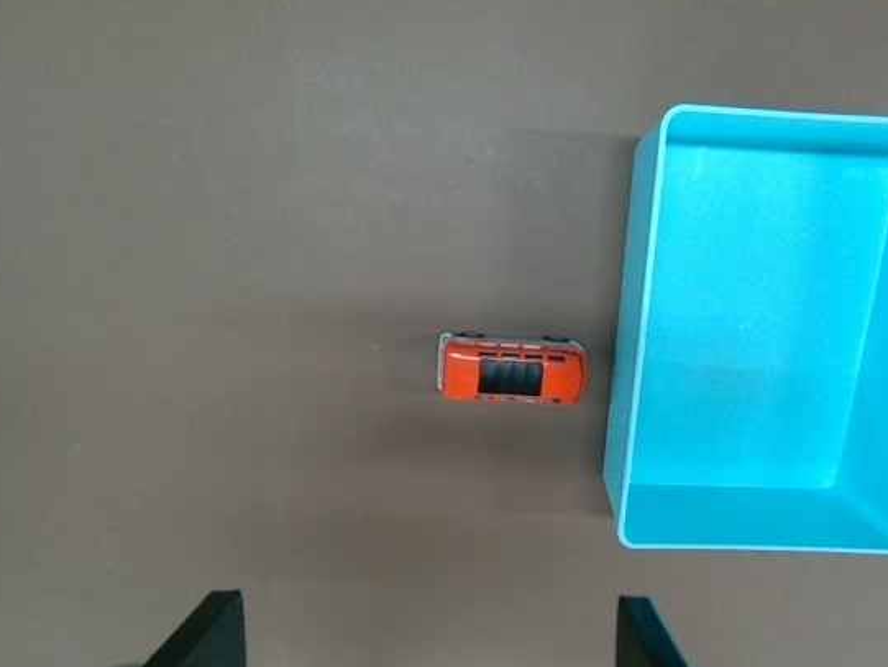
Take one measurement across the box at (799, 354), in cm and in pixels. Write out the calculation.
Real size ≈ 32.0 cm
Edge pixels: (781, 549), (822, 115)
Size in pixels = √((822 - 781)² + (549 - 115)²) = 436 px
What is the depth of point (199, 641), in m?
0.126
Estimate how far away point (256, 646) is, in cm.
61.7
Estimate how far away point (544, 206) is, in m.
0.517
